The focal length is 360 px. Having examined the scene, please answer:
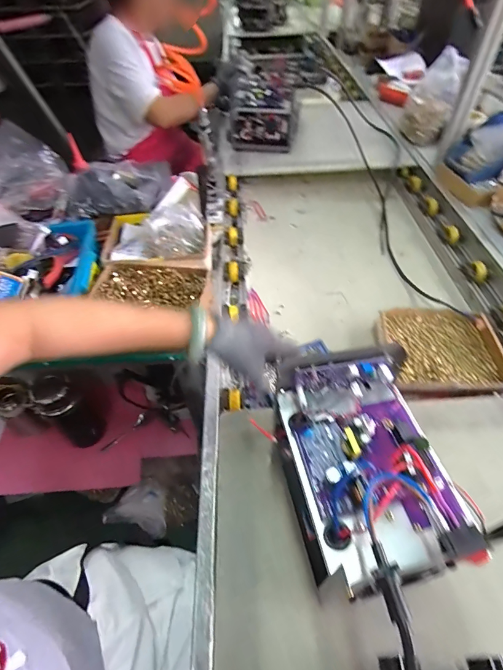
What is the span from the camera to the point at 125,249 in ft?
2.640

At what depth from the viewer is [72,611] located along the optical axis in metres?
0.390

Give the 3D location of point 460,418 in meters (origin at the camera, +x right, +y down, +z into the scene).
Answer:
(0.317, 0.126, 0.544)

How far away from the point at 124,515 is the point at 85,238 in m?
0.882

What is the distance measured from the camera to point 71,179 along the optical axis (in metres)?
0.872

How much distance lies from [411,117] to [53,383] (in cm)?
125.5

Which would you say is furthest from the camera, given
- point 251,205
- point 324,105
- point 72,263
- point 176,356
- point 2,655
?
point 324,105

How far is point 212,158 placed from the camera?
995 mm

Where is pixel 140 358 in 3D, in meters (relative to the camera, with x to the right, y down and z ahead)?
(-0.201, 0.043, 0.648)

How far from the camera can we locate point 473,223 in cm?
89.2

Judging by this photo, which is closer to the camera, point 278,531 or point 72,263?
point 278,531

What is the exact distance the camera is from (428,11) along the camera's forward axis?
1516mm

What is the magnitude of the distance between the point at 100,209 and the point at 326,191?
66.6cm

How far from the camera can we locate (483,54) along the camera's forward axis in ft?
2.801

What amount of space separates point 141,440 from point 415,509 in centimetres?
77.4

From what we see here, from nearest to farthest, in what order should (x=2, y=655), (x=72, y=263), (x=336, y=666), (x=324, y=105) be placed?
(x=2, y=655)
(x=336, y=666)
(x=72, y=263)
(x=324, y=105)

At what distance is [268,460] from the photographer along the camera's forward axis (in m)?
0.513

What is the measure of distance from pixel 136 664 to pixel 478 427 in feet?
1.763

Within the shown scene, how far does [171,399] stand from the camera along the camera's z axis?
929 mm

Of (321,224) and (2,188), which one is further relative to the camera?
(321,224)

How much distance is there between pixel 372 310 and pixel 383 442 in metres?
0.495

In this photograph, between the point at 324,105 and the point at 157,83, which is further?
the point at 324,105

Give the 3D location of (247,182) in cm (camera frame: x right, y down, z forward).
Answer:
(-1.3, -49.4, 115.9)
